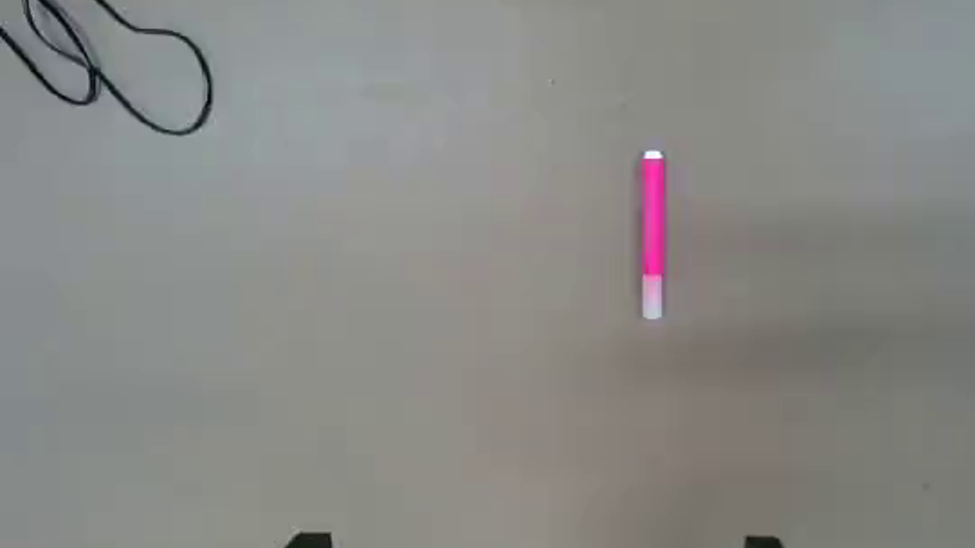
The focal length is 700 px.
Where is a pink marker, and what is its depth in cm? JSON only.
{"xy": [655, 161], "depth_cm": 54.0}
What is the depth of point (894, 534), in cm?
62.3
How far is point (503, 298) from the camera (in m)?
0.574
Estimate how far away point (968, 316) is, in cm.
57.8
